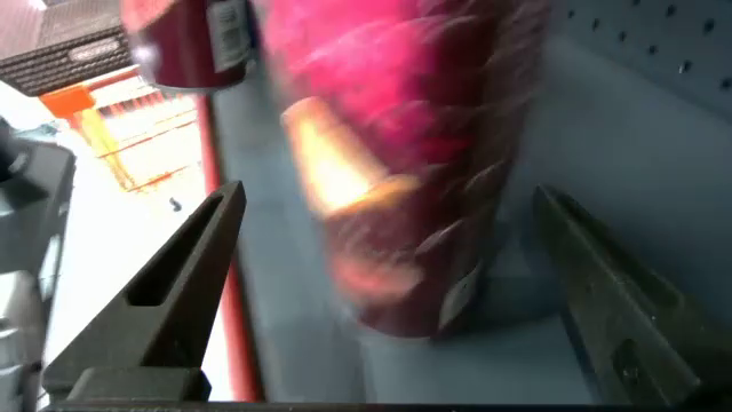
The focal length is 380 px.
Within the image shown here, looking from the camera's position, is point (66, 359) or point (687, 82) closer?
point (66, 359)

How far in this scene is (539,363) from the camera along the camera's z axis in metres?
0.16

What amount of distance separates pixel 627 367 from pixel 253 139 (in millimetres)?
263

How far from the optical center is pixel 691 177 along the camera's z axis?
0.21 metres

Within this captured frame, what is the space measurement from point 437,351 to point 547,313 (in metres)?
0.06

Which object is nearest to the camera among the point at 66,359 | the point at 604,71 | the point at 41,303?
the point at 66,359

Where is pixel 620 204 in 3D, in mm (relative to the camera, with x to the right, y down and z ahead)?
(146, 1, 209)

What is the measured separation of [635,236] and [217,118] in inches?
11.69

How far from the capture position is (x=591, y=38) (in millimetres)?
288

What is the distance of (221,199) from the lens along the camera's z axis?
107 mm

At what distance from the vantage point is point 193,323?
0.09 meters

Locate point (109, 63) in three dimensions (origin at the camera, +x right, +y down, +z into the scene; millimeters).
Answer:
(-445, -246, 659)

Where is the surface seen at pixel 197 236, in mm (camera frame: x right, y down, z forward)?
(-42, 9, 96)

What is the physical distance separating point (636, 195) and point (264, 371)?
0.22 meters

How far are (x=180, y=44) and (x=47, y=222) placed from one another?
314mm

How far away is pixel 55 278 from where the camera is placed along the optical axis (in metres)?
0.38

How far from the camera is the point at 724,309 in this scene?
0.549ft

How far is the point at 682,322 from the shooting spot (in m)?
0.07

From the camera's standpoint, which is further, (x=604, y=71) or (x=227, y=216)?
(x=604, y=71)

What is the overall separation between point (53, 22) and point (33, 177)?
64.7 cm

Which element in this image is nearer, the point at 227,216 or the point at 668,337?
the point at 668,337

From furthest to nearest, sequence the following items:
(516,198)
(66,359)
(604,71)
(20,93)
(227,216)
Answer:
1. (20,93)
2. (604,71)
3. (516,198)
4. (227,216)
5. (66,359)

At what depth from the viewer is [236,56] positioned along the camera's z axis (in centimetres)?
22.1
